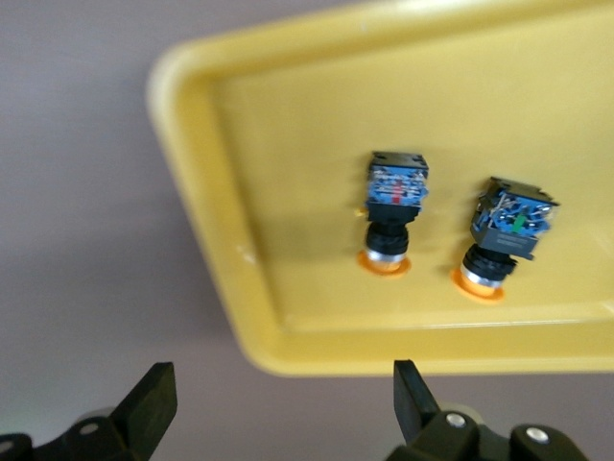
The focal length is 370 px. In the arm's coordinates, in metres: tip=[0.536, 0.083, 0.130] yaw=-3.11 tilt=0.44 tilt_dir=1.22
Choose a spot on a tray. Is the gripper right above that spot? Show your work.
Tray: pixel (287, 144)
Spot straight below the gripper: (323, 221)
Gap right in the image ≈ -0.025 m
Gap up in the image ≈ 0.059 m
Image right, in the arm's axes = (cos(yaw), sin(yaw)) = (cos(-3.11), sin(-3.11)) = (-1.000, -0.032)
Image up, in the arm's axes = (-sin(yaw), cos(yaw)) = (0.032, -1.000)
Move = gap right × image right + gap up × image up = -0.025 × (-1.000, -0.032) + 0.059 × (0.032, -1.000) = (0.027, -0.058) m
Target = tip + move = (0.536, 0.083) + (0.027, -0.058) = (0.563, 0.025) m
Distance to move = √(0.027² + (-0.058)²) = 0.064 m
Lined up (within 0.02 m)? 0.064 ≥ 0.02, so no
